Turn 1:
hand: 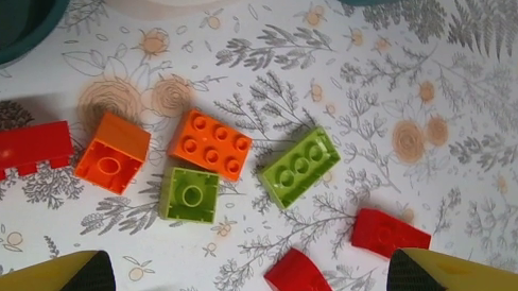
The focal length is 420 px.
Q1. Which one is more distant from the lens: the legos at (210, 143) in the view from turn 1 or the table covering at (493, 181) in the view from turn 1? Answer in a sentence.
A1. In terms of distance to the camera, between the legos at (210, 143) in the view from turn 1 and the table covering at (493, 181) in the view from turn 1 the larger belongs to the table covering.

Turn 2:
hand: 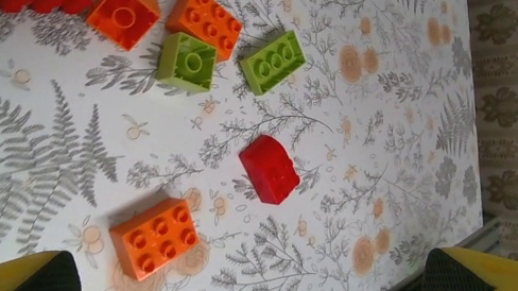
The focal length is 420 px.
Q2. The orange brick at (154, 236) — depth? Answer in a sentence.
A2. Relative to the camera, the orange brick at (154, 236) sits at a depth of 25 cm.

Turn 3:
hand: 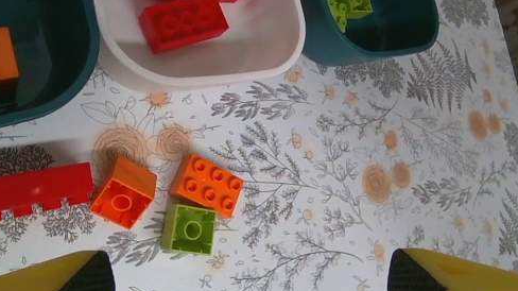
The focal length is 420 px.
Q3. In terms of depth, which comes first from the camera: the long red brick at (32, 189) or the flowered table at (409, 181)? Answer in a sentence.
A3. Comparing the long red brick at (32, 189) and the flowered table at (409, 181), the smaller distance from the camera belongs to the long red brick.

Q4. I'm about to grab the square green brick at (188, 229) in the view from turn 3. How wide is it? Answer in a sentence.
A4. The width across the square green brick at (188, 229) in the view from turn 3 works out to 4 cm.

